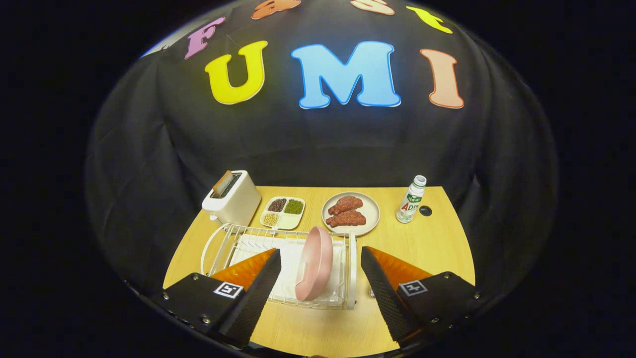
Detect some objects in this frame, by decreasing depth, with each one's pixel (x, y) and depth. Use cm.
fried chicken drumstick: [348, 203]; 58.8 cm
round plate: [370, 209]; 56.6 cm
white divided plate: [285, 221]; 55.1 cm
fried chicken drumstick: [351, 218]; 53.0 cm
white toaster: [238, 199]; 51.5 cm
bread slice: [219, 187]; 48.6 cm
white dish rack: [240, 243]; 47.8 cm
white bottle: [410, 204]; 43.4 cm

